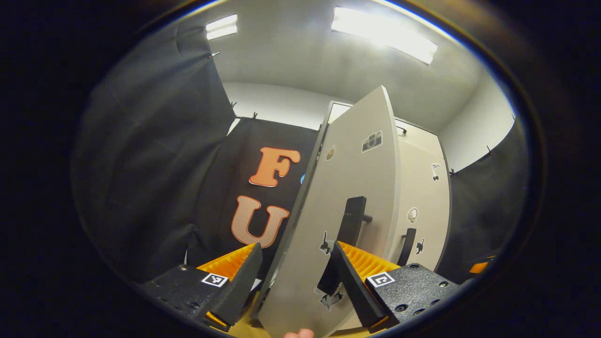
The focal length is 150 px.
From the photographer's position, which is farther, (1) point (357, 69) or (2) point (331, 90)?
(2) point (331, 90)

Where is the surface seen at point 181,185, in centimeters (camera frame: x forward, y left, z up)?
(55.5, 56.9, -7.7)

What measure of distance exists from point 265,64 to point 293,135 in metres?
1.70

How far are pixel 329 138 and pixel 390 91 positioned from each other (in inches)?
80.06

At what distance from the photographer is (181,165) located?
54.1 centimetres

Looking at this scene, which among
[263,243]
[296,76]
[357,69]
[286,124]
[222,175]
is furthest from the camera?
[296,76]

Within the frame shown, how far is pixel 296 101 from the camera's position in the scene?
1.68m

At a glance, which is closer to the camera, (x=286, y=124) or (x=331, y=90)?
(x=286, y=124)

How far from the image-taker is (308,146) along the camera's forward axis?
962mm

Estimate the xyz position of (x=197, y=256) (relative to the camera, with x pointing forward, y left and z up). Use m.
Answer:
(0.565, 0.573, -0.540)

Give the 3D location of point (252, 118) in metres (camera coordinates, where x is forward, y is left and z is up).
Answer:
(1.102, 0.379, 0.486)

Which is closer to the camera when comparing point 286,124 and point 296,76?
point 286,124

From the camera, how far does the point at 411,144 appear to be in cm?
42.0

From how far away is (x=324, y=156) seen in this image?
37.3cm

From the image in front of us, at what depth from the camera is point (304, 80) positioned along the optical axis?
1844 mm

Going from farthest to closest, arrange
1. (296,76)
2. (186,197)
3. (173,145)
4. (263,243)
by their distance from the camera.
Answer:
(296,76)
(263,243)
(186,197)
(173,145)

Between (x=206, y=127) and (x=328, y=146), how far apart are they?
709 millimetres

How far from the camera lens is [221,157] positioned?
851 millimetres

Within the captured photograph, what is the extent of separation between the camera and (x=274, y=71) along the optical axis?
174.1cm

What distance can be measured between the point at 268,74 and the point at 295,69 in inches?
18.27

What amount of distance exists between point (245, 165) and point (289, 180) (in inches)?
11.84

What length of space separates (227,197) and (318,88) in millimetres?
2069

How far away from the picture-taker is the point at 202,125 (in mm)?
652
